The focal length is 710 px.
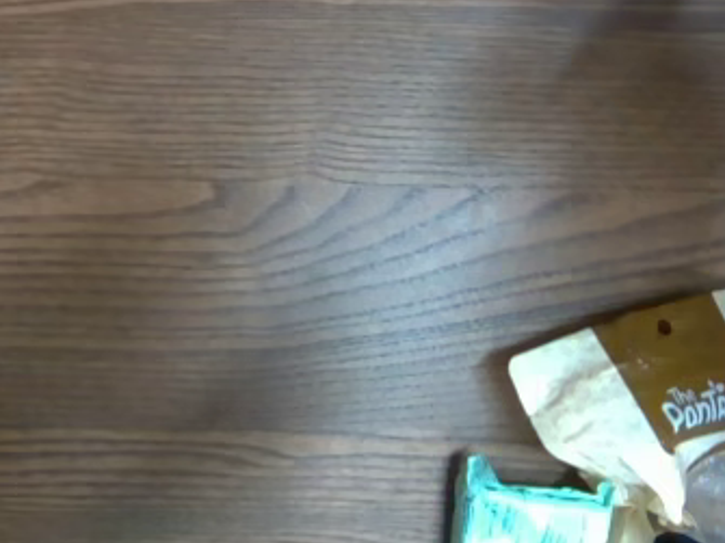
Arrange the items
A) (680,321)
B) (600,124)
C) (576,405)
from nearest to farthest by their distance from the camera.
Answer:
1. (576,405)
2. (680,321)
3. (600,124)

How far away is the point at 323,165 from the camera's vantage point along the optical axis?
350 millimetres

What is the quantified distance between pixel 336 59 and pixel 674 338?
0.207 metres

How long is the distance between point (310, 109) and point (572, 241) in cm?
14.6

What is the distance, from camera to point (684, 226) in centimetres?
37.2

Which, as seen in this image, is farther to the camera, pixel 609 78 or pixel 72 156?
pixel 609 78

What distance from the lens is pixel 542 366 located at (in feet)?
1.075

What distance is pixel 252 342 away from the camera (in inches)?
13.46

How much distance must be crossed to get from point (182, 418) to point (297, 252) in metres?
0.100

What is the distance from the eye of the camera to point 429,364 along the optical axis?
13.88 inches

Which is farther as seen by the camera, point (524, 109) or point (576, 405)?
point (524, 109)

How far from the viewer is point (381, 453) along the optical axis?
1.141ft

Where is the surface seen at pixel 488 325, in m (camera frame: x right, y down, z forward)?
(0.062, 0.027, 0.357)

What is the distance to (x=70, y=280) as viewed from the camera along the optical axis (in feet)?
1.089

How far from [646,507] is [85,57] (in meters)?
0.336

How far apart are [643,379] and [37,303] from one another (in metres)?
0.284

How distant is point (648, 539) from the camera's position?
325 millimetres

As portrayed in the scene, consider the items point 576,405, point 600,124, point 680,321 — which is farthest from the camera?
point 600,124

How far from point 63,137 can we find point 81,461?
0.159 meters

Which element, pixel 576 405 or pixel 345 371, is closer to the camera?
pixel 576 405

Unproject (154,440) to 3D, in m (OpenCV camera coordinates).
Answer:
(-0.102, 0.083, 0.334)

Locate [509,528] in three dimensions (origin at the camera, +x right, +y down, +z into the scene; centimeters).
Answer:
(6.8, 12.0, 32.6)

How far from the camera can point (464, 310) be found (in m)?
0.356
